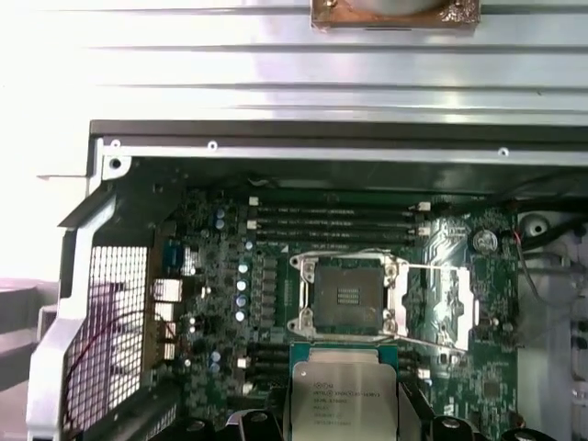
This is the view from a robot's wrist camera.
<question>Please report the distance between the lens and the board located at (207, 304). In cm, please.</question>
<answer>31.9</answer>
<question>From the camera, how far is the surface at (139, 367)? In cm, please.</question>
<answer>28.0</answer>
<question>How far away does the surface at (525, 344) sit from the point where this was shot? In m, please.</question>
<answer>0.314</answer>
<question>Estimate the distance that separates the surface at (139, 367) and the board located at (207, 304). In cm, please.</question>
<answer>7.2</answer>
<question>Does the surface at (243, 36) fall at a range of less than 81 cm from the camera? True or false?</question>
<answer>true</answer>
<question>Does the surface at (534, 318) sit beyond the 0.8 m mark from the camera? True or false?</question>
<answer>false</answer>
